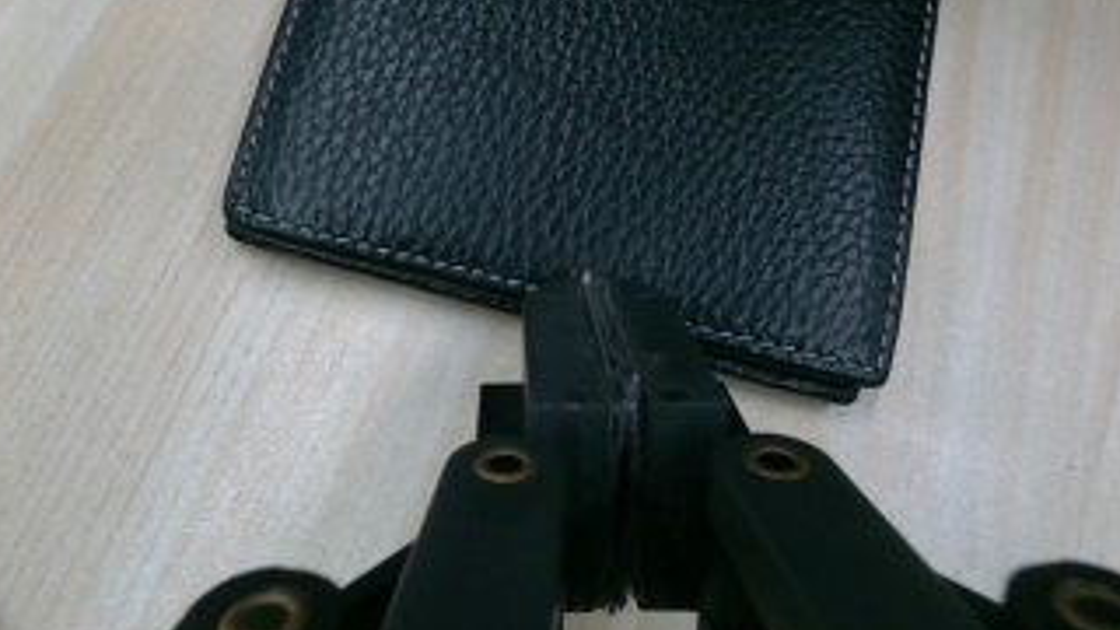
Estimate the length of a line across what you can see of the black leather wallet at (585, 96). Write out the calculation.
True size ~ 10.5 cm
Endpoints: (270, 58), (917, 136)
Size in pixels = sqrt((917 - 270)**2 + (136 - 58)**2) = 652 px
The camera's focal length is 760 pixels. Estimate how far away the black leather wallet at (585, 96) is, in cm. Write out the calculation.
Distance from the camera = focal length * true size / size in pixels = 760 * 10.5 / 652 = 12.2 cm
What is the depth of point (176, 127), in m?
0.124
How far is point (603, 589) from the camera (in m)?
0.076
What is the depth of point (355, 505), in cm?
10.9
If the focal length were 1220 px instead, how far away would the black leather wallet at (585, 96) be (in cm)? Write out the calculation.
Distance from the camera = focal length * true size / size in pixels = 1220 * 10.5 / 652 = 19.6 cm
